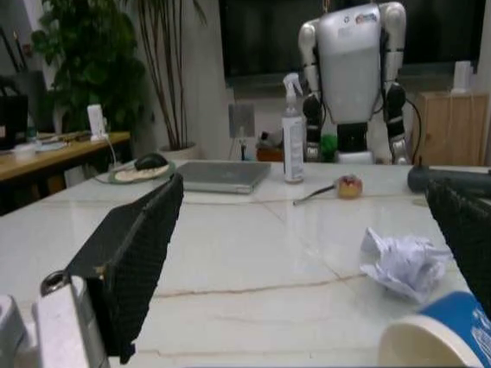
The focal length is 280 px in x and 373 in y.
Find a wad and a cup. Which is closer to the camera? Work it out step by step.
Wad: pixel (402, 264), depth ≈ 34.9 cm
Cup: pixel (444, 344), depth ≈ 21.9 cm
Depths: 21.9 < 34.9
Closer: cup
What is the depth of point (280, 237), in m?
0.54
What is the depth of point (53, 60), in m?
2.53
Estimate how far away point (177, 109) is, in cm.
282.3
